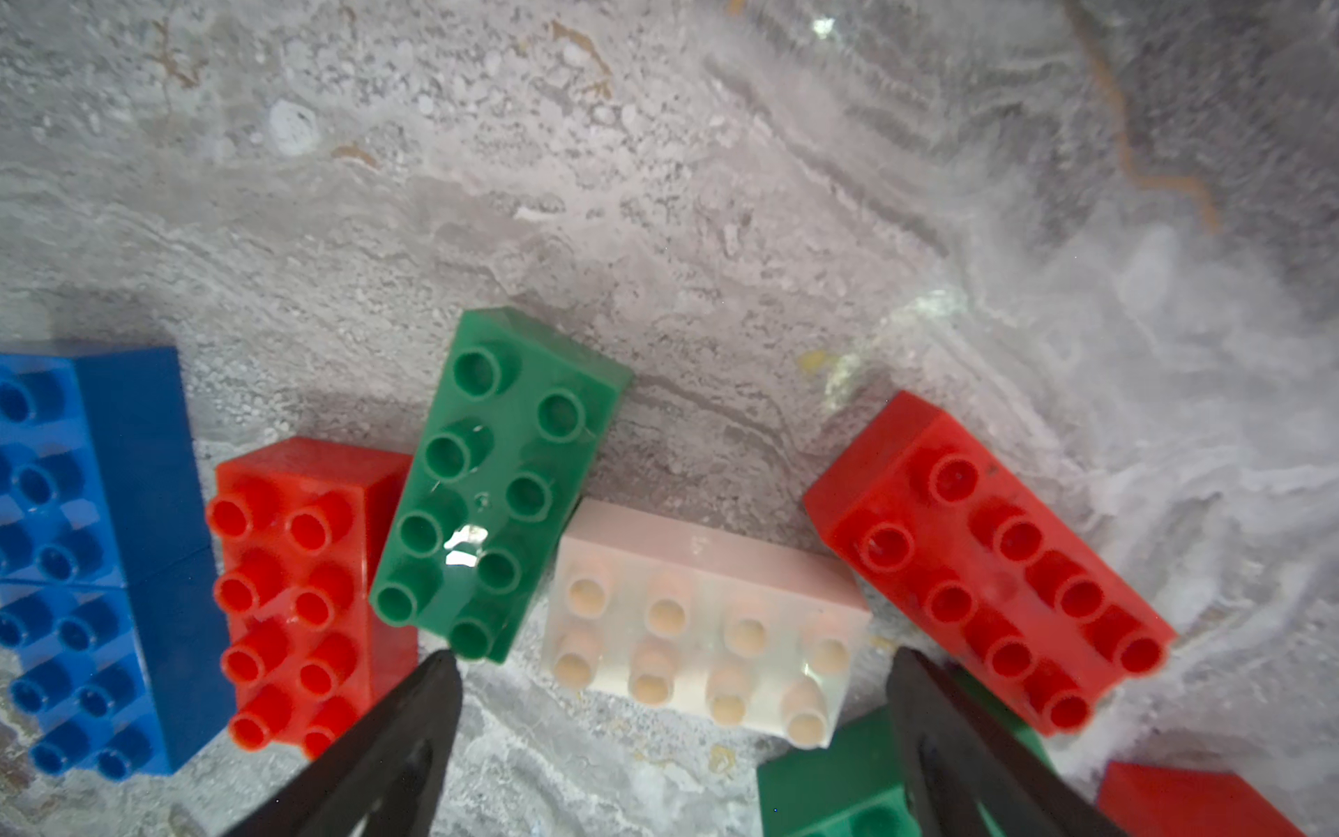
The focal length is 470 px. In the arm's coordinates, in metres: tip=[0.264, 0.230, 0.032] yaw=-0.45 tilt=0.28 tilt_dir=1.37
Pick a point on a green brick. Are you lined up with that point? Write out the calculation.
Green brick: at (501, 480)
Where the gripper would land: (673, 678)
Error right in the picture ≈ -0.034 m
Error up in the picture ≈ 0.038 m
Picture right, in the arm's axes = (cos(yaw), sin(yaw)) = (cos(-0.45), sin(-0.45)) = (0.900, -0.435)
Picture up, in the arm's axes = (-sin(yaw), cos(yaw)) = (0.435, 0.900)
Move = error right * picture right + error up * picture up = -0.034 * (0.900, -0.435) + 0.038 * (0.435, 0.900) = (-0.014, 0.049) m
Target = tip + move = (0.264, 0.230) + (-0.014, 0.049) = (0.250, 0.279) m
Length of the move = sqrt((-0.014)^2 + 0.049^2) = 0.051 m
Lined up (within 0.02 m)? 0.051 >= 0.02, so no
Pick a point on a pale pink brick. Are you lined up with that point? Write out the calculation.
Pale pink brick: at (704, 616)
Where the gripper would land: (673, 678)
Error right in the picture ≈ 0.006 m
Error up in the picture ≈ 0.012 m
Picture right, in the arm's axes = (cos(yaw), sin(yaw)) = (cos(-0.45), sin(-0.45)) = (0.900, -0.435)
Picture up, in the arm's axes = (-sin(yaw), cos(yaw)) = (0.435, 0.900)
Move = error right * picture right + error up * picture up = 0.006 * (0.900, -0.435) + 0.012 * (0.435, 0.900) = (0.011, 0.008) m
Target = tip + move = (0.264, 0.230) + (0.011, 0.008) = (0.275, 0.238) m
Length of the move = sqrt(0.011^2 + 0.008^2) = 0.014 m
Lined up (within 0.02 m)? 0.014 < 0.02, so yes
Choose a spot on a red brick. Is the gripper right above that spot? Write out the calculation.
Red brick: at (303, 578)
Where the gripper would land: (673, 678)
Error right in the picture ≈ -0.079 m
Error up in the picture ≈ 0.015 m
Picture right, in the arm's axes = (cos(yaw), sin(yaw)) = (cos(-0.45), sin(-0.45)) = (0.900, -0.435)
Picture up, in the arm's axes = (-sin(yaw), cos(yaw)) = (0.435, 0.900)
Move = error right * picture right + error up * picture up = -0.079 * (0.900, -0.435) + 0.015 * (0.435, 0.900) = (-0.065, 0.048) m
Target = tip + move = (0.264, 0.230) + (-0.065, 0.048) = (0.199, 0.278) m
Length of the move = sqrt((-0.065)^2 + 0.048^2) = 0.081 m
Lined up (within 0.02 m)? 0.081 >= 0.02, so no
